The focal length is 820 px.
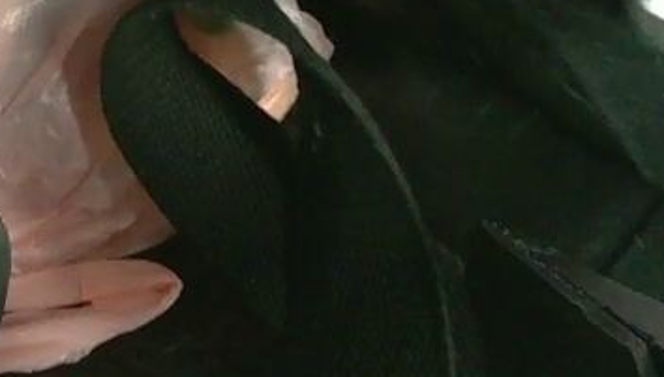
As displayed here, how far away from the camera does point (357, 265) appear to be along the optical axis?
16.1 centimetres

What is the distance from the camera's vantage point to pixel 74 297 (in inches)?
8.13

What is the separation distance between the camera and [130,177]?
0.207 meters

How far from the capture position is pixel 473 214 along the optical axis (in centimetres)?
20.9

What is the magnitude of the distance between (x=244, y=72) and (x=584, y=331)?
0.124 m

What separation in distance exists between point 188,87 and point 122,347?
79mm

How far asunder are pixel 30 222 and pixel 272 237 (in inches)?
2.42

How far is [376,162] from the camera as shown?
16.8cm

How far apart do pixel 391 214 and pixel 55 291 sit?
0.094m

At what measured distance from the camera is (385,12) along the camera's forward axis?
8.34 inches

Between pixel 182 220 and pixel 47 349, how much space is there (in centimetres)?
5.2

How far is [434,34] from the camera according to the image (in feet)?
0.674

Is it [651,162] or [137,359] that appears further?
[137,359]

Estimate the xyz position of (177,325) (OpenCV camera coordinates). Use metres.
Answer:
(-0.043, 0.037, 0.224)

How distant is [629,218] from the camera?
18.7 centimetres

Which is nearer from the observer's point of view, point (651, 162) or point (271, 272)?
point (651, 162)

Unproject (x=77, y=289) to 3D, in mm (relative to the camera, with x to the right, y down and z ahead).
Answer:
(-66, 26, 207)

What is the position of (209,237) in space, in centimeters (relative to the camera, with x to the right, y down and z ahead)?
(-2.9, 1.1, 19.2)

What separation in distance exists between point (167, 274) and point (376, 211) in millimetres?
76

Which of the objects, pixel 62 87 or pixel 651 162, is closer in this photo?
pixel 651 162

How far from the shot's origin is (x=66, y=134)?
194 mm
